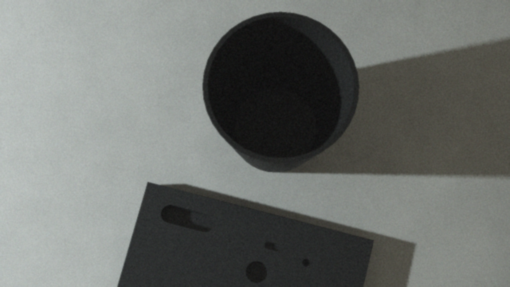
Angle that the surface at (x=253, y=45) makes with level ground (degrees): 83
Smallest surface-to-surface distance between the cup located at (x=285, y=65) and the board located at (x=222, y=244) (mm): 27
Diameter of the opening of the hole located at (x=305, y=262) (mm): 5
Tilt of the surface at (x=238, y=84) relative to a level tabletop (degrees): 83
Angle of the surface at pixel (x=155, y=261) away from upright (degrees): 90
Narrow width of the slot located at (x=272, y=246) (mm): 5
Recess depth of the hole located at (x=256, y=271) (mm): 12
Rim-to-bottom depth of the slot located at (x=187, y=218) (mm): 11
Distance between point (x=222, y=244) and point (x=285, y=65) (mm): 125
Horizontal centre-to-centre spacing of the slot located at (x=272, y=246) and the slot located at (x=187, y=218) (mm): 60
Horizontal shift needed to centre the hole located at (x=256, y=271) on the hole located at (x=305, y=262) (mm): 33
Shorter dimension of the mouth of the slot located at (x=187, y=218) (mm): 12
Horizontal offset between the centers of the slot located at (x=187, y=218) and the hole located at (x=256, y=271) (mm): 58
